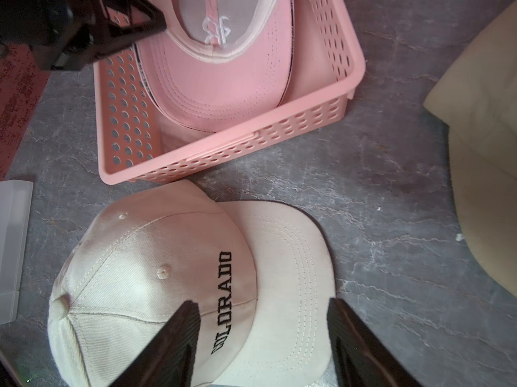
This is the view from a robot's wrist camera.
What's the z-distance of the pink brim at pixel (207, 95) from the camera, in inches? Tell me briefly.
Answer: 10.5 inches, roughly.
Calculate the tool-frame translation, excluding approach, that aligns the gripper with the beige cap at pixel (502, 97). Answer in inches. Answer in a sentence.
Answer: It's 6.7 inches right and 2.9 inches up in the gripper's frame.
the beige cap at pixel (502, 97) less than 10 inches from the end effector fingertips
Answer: yes
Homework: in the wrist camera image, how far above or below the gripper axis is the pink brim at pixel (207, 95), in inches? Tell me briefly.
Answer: Should be 2.5 inches up.
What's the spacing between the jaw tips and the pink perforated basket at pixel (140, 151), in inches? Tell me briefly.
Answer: Close to 9.6 inches.
